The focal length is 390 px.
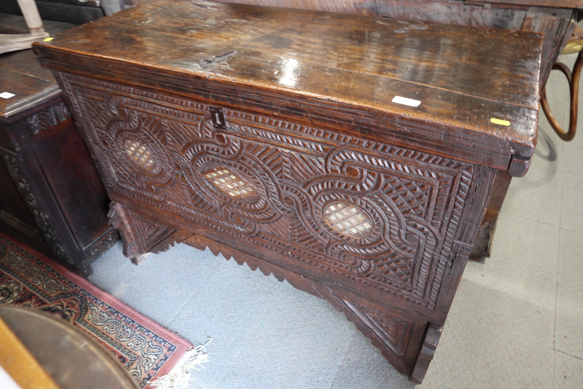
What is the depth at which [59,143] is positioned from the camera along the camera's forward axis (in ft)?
5.08

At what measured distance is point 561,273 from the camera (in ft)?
5.70

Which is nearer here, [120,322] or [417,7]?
[417,7]

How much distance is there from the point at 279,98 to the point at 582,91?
3.03 m

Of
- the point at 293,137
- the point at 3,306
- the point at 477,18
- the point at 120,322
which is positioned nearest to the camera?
the point at 3,306

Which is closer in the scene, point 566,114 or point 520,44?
point 520,44

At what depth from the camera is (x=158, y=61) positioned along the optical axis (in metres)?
1.10

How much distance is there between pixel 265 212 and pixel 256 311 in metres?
0.61

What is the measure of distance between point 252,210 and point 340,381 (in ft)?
2.34

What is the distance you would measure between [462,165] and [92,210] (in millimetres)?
1572

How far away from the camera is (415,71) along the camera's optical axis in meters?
1.01

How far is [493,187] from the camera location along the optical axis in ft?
4.90

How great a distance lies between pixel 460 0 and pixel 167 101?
978 millimetres

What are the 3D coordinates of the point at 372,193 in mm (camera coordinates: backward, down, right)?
(-1003, -3, 205)

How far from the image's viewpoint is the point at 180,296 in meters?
1.73

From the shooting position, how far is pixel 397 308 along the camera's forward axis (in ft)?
4.06

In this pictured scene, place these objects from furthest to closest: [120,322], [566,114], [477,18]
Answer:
[566,114], [120,322], [477,18]

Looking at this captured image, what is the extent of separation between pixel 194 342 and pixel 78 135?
96cm

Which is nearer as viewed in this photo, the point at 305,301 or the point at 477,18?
the point at 477,18

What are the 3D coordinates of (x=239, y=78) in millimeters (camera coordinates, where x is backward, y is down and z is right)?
(-1001, -295, -132)

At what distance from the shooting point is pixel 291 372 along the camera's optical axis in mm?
1460

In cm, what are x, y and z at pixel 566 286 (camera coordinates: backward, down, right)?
(-169, 39, 118)

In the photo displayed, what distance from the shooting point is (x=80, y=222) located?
175 centimetres
